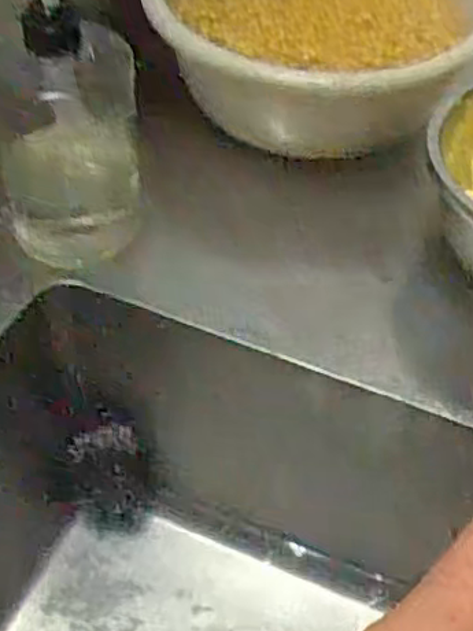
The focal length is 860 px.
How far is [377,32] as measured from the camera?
687mm

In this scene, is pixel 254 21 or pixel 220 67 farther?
pixel 254 21

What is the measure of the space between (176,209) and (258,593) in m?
0.32

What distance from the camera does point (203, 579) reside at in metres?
0.71

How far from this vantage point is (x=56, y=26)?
506mm

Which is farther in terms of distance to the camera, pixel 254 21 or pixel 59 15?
pixel 254 21

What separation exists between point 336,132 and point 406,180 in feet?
0.23

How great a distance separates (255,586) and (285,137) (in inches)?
14.32

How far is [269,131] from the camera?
0.66m

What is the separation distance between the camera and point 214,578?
71.4 centimetres

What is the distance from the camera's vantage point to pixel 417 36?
2.268 feet

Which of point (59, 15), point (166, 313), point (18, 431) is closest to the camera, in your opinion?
point (59, 15)

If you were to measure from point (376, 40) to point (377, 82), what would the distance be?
109mm

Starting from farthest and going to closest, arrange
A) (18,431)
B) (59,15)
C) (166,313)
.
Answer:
1. (18,431)
2. (166,313)
3. (59,15)

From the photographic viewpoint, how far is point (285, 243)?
25.40 inches

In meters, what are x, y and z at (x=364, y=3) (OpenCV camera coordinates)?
(0.104, -0.253, 0.706)

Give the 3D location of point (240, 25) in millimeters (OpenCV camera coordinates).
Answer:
(4, -231, 697)

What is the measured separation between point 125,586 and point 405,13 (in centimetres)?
52.5

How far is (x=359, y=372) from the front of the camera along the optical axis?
1.811 ft

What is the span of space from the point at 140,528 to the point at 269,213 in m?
0.29

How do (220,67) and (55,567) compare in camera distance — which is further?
(55,567)

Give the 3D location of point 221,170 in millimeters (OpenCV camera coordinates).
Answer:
(-12, -112, 676)

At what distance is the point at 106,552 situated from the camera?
0.73 metres
